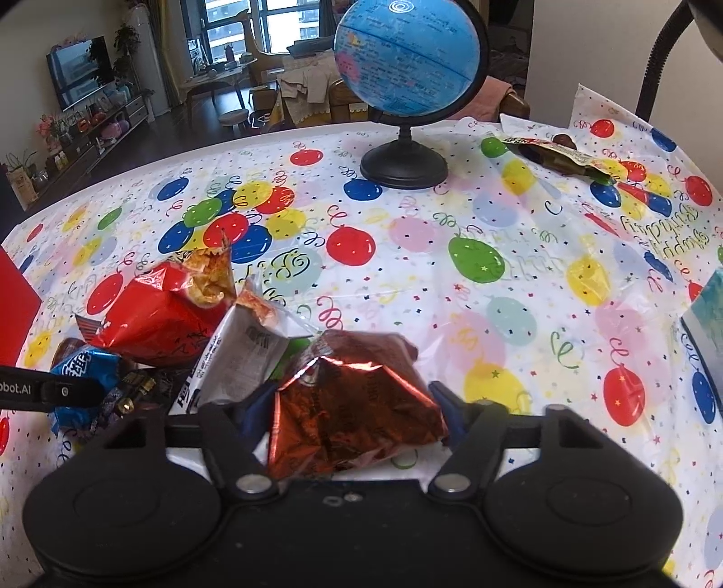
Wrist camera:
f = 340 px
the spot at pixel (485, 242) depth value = 26.0 cm
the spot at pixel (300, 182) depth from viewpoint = 33.7 cm
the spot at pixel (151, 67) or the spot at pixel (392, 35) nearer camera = the spot at pixel (392, 35)
